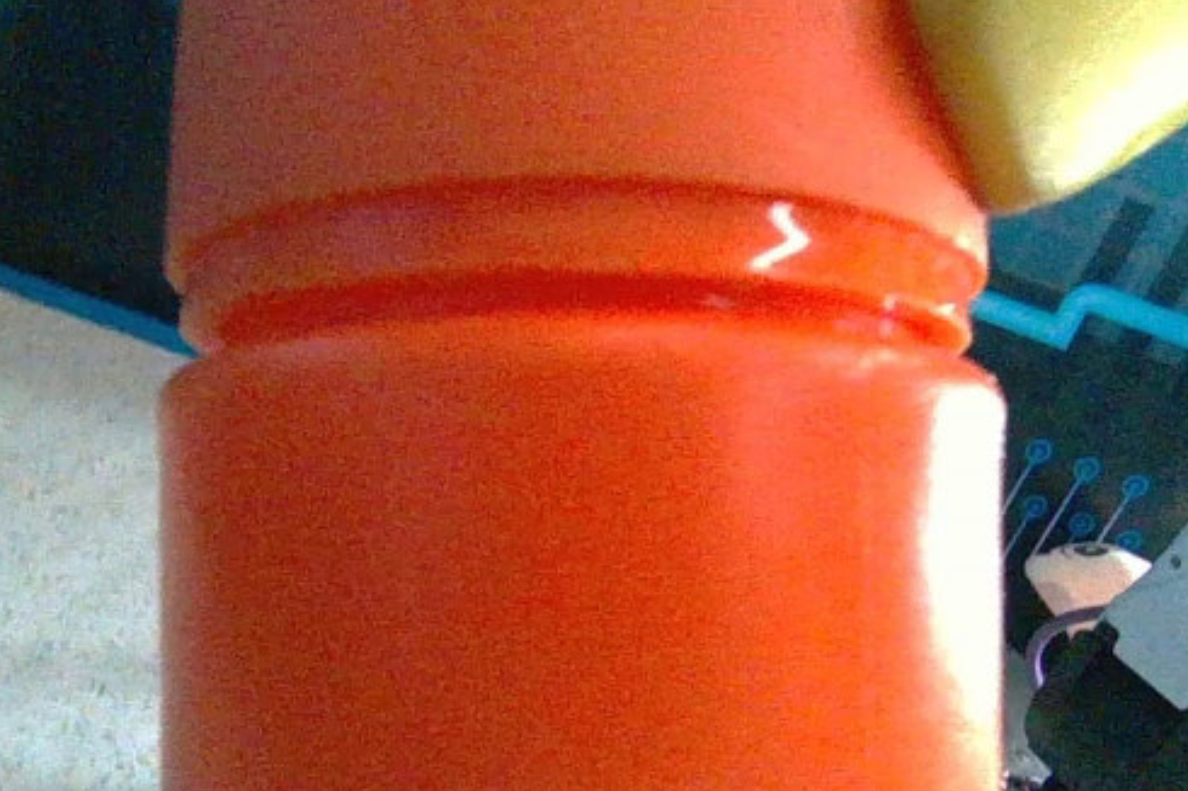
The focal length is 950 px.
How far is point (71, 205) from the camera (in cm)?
68.7
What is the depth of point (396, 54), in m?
0.046
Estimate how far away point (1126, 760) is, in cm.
35.1
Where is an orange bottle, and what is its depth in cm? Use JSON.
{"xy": [585, 435], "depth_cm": 4.5}
